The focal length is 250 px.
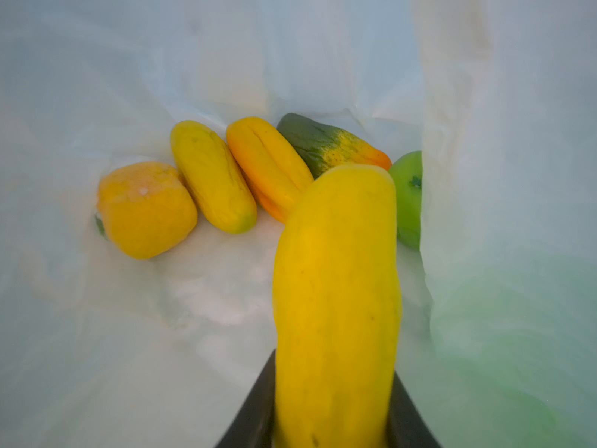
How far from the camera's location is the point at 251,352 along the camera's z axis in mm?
190

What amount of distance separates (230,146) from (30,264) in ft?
0.603

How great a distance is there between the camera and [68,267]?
22.6 centimetres

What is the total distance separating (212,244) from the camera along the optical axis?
0.230 m

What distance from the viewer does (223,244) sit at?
230mm

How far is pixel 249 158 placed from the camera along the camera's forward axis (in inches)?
8.67

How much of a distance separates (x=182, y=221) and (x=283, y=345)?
0.164m

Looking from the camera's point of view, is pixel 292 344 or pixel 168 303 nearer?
pixel 292 344

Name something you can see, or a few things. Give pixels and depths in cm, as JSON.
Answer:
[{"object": "long yellow fruit", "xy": [334, 271], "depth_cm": 7.3}]

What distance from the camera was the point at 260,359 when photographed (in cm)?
18.7

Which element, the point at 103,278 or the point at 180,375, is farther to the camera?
the point at 103,278

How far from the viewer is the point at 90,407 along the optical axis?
7.14 inches

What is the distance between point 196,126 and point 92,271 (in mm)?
141

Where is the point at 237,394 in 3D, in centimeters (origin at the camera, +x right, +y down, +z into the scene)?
(-4.0, 10.9, 17.9)

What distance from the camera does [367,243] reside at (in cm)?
7.7

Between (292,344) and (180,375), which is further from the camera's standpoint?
(180,375)

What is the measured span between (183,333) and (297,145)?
174 mm

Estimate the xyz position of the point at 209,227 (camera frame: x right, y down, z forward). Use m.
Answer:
(-0.079, 0.003, 0.238)
